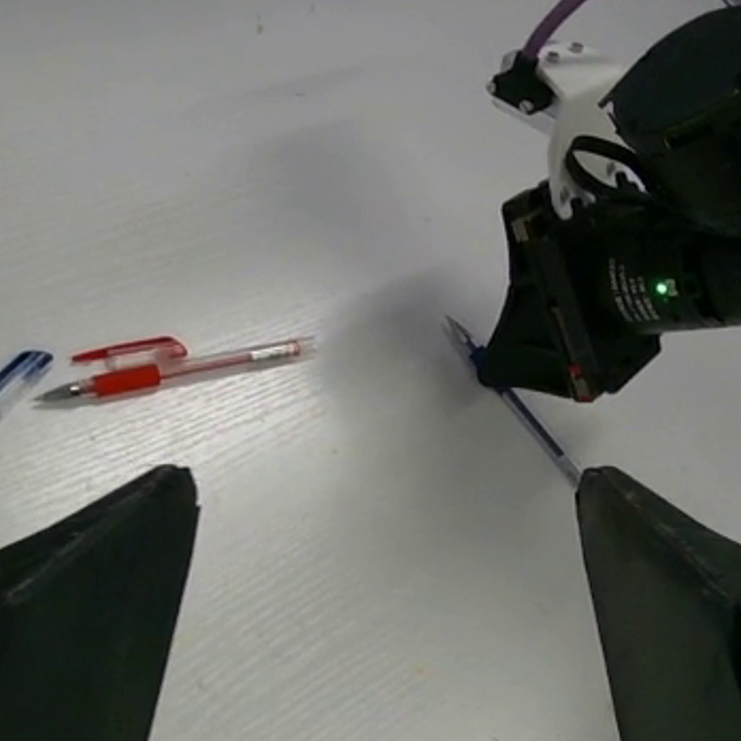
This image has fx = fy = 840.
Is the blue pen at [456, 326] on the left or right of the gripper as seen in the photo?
right
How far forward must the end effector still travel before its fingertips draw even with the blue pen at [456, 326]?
approximately 24.5 centimeters
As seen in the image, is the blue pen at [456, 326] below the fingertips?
no
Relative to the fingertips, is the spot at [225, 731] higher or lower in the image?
lower
